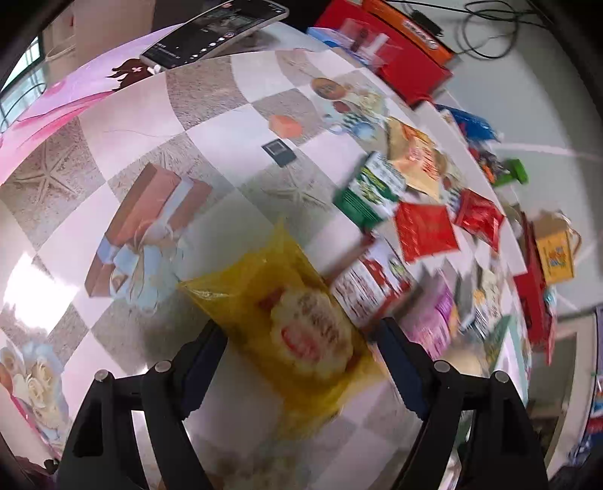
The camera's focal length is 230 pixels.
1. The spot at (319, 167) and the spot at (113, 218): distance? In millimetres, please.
157
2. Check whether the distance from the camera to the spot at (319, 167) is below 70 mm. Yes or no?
No.
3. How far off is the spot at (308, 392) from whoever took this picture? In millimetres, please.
112
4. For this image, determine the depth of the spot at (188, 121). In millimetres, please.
135
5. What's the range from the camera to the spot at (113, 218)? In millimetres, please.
107
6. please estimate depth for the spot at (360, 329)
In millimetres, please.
132
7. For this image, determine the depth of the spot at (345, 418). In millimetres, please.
137
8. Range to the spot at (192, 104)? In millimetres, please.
134
